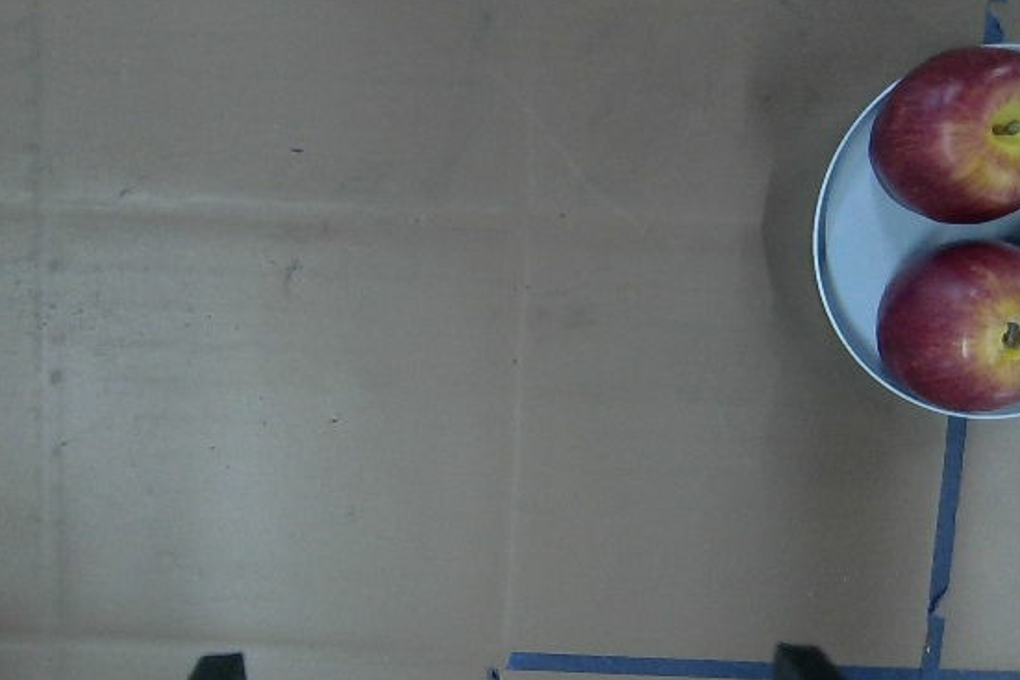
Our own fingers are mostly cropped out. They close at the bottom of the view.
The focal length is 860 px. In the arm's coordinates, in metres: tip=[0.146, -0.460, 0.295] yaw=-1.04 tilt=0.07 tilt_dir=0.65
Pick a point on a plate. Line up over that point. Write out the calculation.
Plate: pixel (867, 234)
Spot straight below the gripper: (473, 449)
Gap right in the picture ~ 0.200 m
Gap up in the picture ~ 0.108 m
Picture right, in the arm's axes = (cos(yaw), sin(yaw)) = (cos(-1.04), sin(-1.04)) = (0.506, -0.862)
Picture up, in the arm's axes = (-sin(yaw), cos(yaw)) = (0.862, 0.506)
Move = gap right * picture right + gap up * picture up = 0.200 * (0.506, -0.862) + 0.108 * (0.862, 0.506) = (0.194, -0.118) m
New position = tip + move = (0.146, -0.460) + (0.194, -0.118) = (0.340, -0.578) m
Length of the move = sqrt(0.194**2 + (-0.118)**2) = 0.227 m
Lined up before the move (within 0.02 m)? 0.227 >= 0.02, so no
